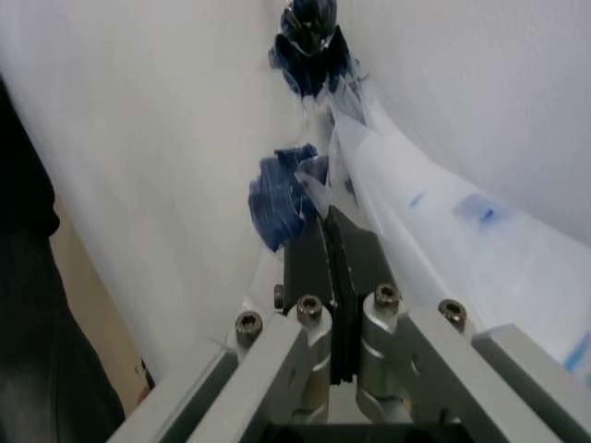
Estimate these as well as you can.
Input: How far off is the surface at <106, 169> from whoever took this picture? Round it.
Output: Close to 49 cm.
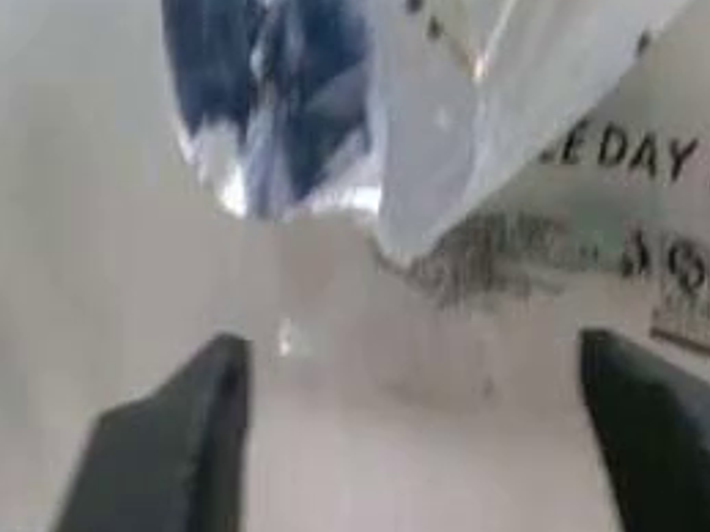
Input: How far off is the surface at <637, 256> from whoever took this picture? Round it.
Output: Close to 43 cm.
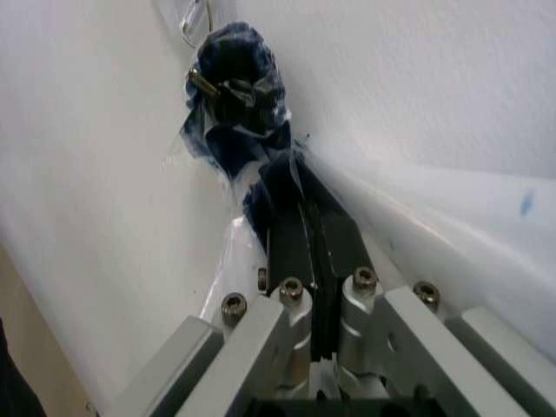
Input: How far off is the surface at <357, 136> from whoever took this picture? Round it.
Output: Close to 12 cm.
